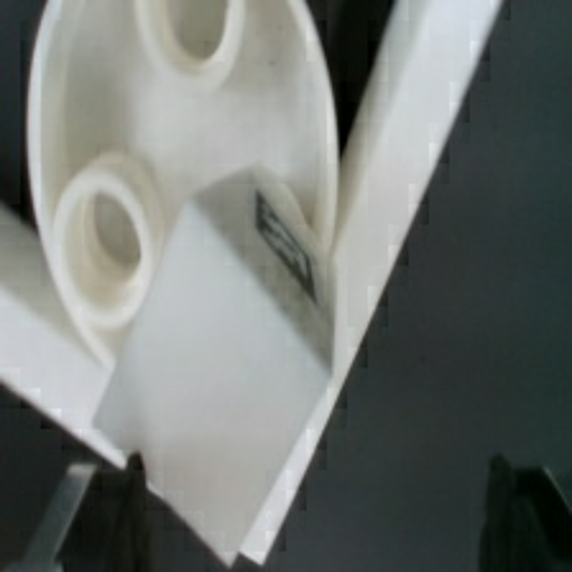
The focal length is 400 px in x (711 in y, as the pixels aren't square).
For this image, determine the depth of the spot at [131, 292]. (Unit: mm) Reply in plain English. The distance between the lens and the spot at [131, 292] is 151 mm.
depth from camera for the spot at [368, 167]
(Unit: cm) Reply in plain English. Measured from the camera, the spot at [368, 167] is 14.0 cm away.
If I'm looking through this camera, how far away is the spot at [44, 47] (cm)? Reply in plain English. In camera coordinates, the spot at [44, 47] has a depth of 12.4 cm.
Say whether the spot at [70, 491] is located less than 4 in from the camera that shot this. yes
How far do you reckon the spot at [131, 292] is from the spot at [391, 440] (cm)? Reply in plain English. As the crow flies, the spot at [131, 292] to the spot at [391, 440] is 12.9 cm.
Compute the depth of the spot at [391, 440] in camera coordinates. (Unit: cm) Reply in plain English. The range from the camera to the spot at [391, 440] is 20.2 cm.
